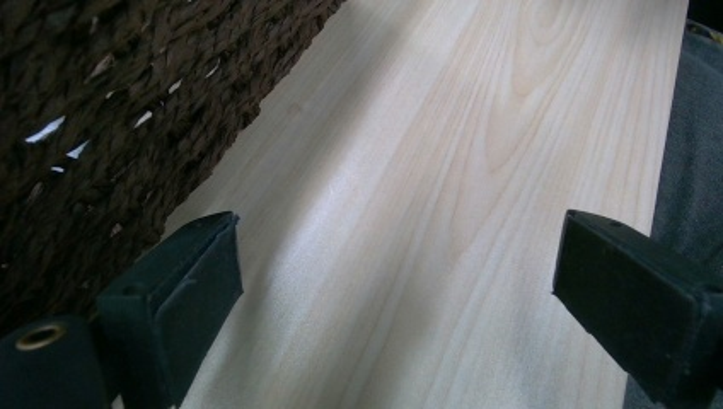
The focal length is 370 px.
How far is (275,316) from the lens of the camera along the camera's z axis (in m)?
0.115

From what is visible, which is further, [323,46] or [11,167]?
[323,46]

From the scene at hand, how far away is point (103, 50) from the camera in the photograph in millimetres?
70

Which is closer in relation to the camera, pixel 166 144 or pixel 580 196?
pixel 166 144

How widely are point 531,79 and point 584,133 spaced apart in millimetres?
34

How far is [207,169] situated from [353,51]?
0.265 feet

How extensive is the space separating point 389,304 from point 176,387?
7.1 centimetres

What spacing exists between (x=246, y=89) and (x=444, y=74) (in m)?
0.087

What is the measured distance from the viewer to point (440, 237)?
0.440ft

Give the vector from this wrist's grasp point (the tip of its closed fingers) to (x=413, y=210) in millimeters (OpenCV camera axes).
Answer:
(9, -5, 23)

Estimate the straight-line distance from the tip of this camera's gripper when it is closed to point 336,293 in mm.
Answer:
29

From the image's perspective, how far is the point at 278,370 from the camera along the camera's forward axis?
0.359 ft

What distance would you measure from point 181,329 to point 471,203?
0.108m

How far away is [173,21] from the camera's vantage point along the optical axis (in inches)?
3.25

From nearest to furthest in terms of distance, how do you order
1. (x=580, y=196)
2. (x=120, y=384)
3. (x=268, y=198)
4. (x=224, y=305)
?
(x=120, y=384) → (x=224, y=305) → (x=268, y=198) → (x=580, y=196)

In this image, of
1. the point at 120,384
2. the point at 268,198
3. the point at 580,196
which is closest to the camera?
the point at 120,384

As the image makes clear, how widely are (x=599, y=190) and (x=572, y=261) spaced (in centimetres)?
8.5

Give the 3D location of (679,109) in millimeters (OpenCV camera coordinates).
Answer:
(232, -69, 268)

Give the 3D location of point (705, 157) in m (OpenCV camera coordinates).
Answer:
(0.242, -0.033, 0.259)

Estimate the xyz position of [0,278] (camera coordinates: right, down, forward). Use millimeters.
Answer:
(-71, 15, 73)

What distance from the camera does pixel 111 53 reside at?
0.237 ft

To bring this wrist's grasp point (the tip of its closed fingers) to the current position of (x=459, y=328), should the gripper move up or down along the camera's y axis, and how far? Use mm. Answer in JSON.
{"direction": "down", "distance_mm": 34}

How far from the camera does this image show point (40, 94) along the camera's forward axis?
0.208 ft

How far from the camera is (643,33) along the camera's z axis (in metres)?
0.198

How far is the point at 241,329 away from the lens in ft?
0.367

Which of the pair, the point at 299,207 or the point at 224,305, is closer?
the point at 224,305

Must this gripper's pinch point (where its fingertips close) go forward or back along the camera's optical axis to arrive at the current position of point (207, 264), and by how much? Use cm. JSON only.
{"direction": "back", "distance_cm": 3.8}
